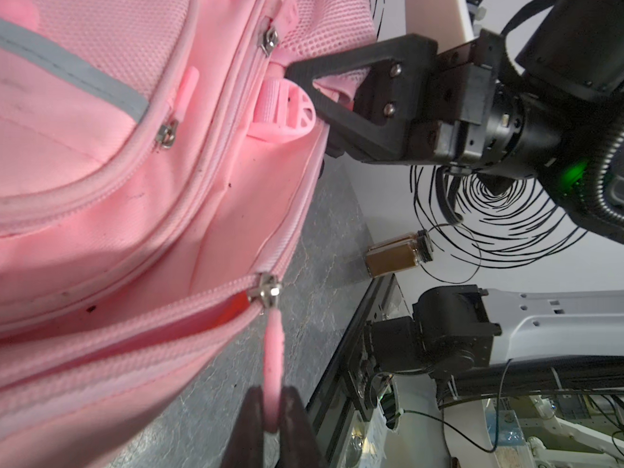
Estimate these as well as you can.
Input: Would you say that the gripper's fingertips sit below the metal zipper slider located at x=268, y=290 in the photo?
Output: yes
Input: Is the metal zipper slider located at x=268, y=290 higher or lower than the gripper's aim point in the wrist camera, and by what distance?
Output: up by 2.4 cm
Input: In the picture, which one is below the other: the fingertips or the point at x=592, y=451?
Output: the point at x=592, y=451
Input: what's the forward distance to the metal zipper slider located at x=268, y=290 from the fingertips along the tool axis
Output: approximately 1.8 cm
